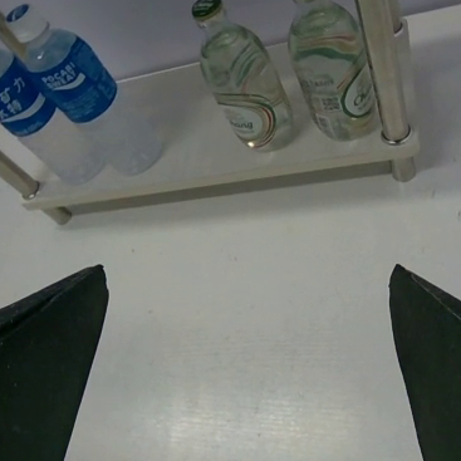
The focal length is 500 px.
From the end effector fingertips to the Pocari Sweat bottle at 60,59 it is 398 mm.
